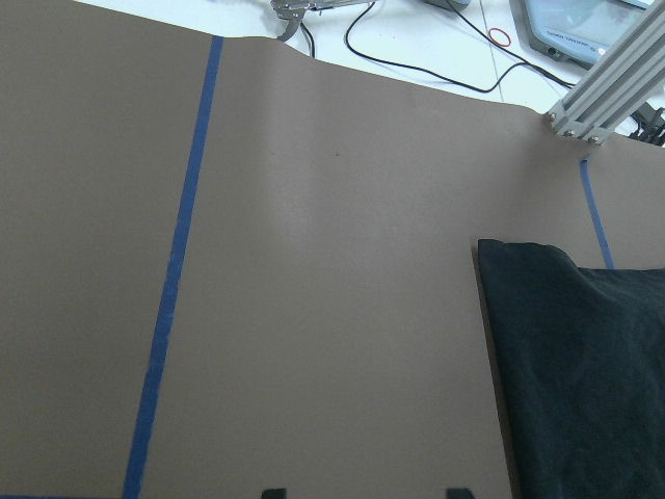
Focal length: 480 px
Q1. So is the point at (195, 415) further from the camera than 20cm, would you say? Reply YES or NO.
A1. YES

Q2. how far away is the point at (351, 413) from the camera in this shot
In centimetres, please. Round it.
A2. ~33cm

Q3. What's the range from the camera to the point at (267, 405)? In centimetres, please. Round it.
A3. ~32cm

Q4. Which is at less depth: the point at (531, 32) or the point at (384, 280)?
A4. The point at (384, 280)

Q5. Work out how far the point at (251, 434) is from the camera's viewpoint. In centimetres, please. Round it.
A5. ~31cm

Q6. Range to the point at (56, 202)? In centimetres, please. Round it.
A6. ~34cm

